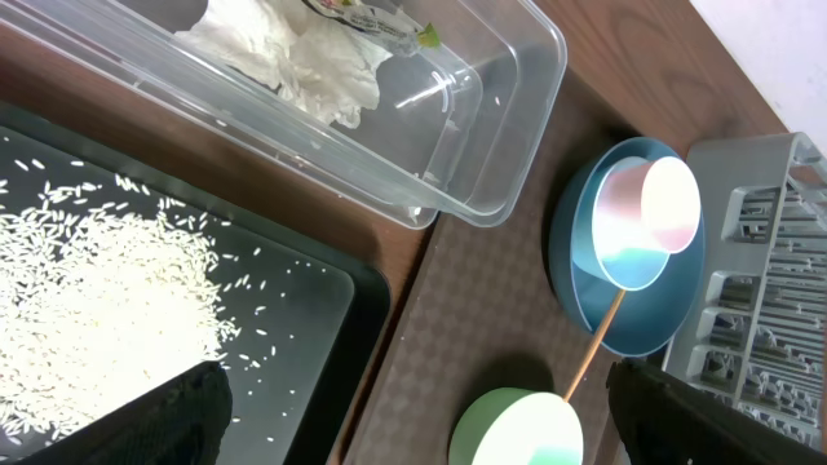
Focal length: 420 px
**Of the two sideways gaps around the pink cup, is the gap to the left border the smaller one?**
No

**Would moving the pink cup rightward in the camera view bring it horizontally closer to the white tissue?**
No

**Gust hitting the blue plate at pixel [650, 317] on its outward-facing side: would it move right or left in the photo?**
Left

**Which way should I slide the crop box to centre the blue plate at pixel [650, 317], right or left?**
Right

